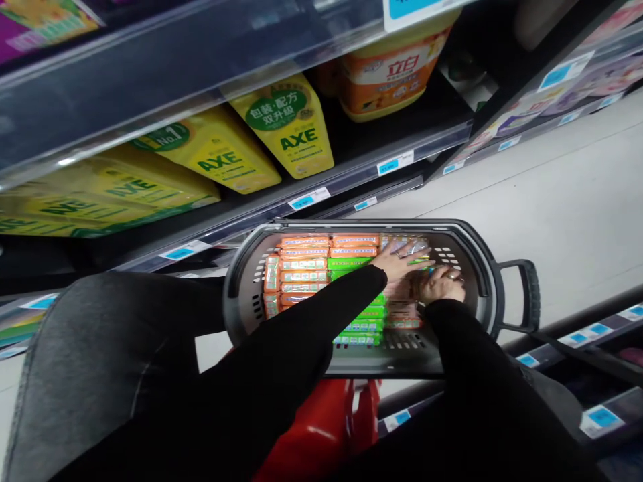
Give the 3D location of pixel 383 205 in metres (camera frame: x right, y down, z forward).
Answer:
(0.232, -0.174, 0.776)

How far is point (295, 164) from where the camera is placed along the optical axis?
330mm

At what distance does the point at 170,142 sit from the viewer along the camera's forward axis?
229mm

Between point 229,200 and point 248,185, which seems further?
point 229,200

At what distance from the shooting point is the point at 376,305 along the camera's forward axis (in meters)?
0.459

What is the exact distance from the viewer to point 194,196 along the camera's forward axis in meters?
0.377

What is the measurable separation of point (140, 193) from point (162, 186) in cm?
3.0

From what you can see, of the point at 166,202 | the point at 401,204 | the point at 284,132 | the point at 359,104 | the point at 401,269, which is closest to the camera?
the point at 284,132

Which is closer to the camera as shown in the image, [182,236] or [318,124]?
[318,124]

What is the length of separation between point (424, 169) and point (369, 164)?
1.187 feet

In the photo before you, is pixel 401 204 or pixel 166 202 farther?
pixel 401 204

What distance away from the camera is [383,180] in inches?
25.48

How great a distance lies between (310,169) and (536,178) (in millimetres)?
877

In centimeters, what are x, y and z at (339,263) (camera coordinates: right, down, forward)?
(4.3, 6.6, 47.6)

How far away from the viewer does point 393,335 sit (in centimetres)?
48.8

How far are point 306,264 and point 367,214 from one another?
15.48 inches

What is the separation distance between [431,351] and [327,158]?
522 mm

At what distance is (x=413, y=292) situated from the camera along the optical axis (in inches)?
20.43

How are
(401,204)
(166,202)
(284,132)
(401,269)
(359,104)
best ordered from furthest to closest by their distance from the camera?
(401,204)
(401,269)
(166,202)
(359,104)
(284,132)

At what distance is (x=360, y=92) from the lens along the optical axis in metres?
0.306

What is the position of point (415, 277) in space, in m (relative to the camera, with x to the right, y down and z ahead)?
(0.237, 0.121, 0.514)

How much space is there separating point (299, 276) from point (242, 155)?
32.4 cm

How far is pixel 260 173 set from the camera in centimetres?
34.8
